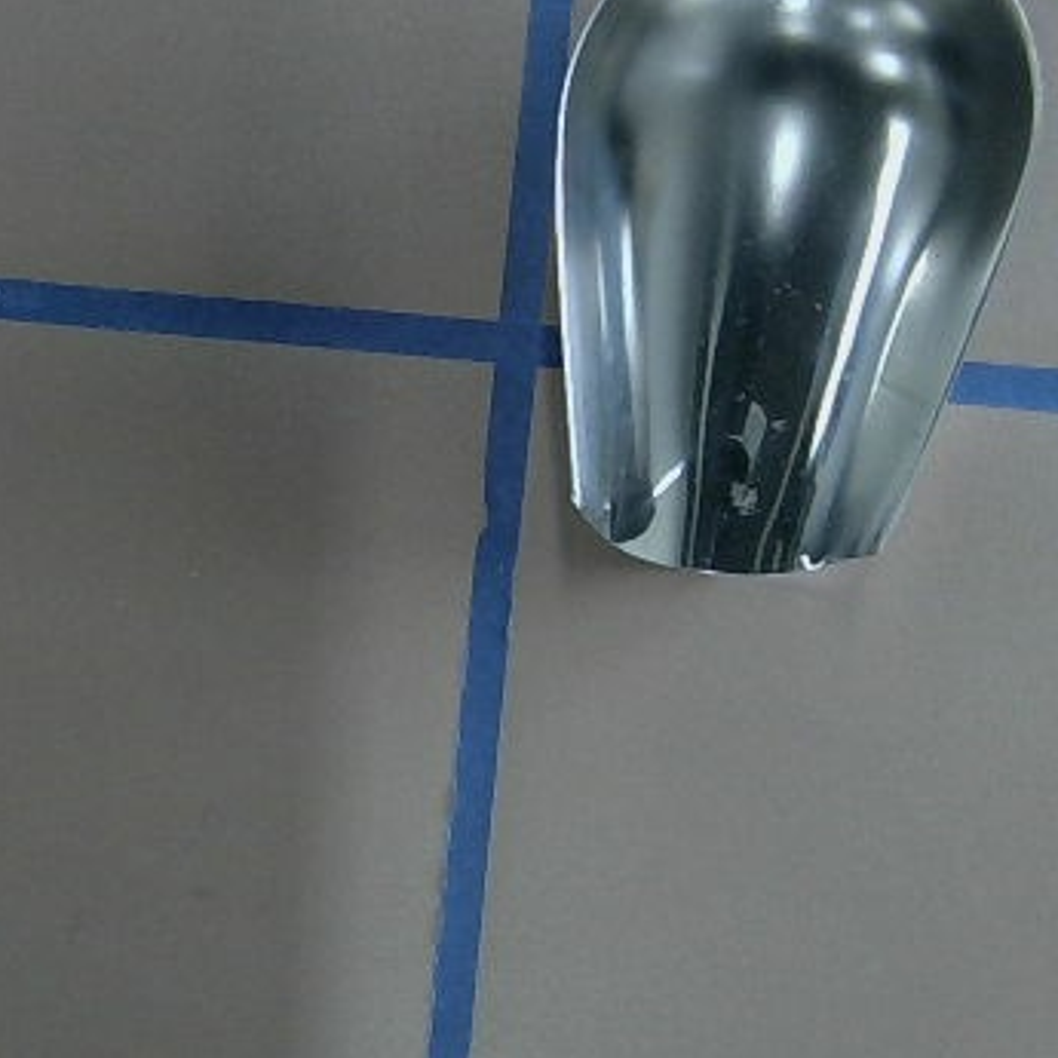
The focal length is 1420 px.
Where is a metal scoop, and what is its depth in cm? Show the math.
Location: (789, 240)
Edge pixels: (556, 145), (1028, 145)
Size in pixels = 1028 - 556 = 472 px
Physical size ≈ 9.6 cm
Distance from the camera = focal length × physical size / size in pixels = 1420 × 9.6 / 472 = 28.9 cm
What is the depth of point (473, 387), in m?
0.338
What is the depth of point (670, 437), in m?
0.313
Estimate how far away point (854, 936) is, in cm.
33.2
